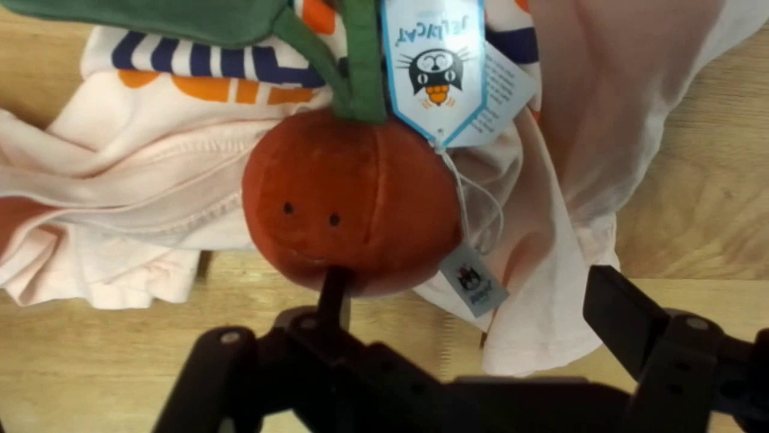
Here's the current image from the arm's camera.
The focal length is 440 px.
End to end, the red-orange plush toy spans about 8 cm.
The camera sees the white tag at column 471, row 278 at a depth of 17 cm.
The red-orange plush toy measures 5 cm across.
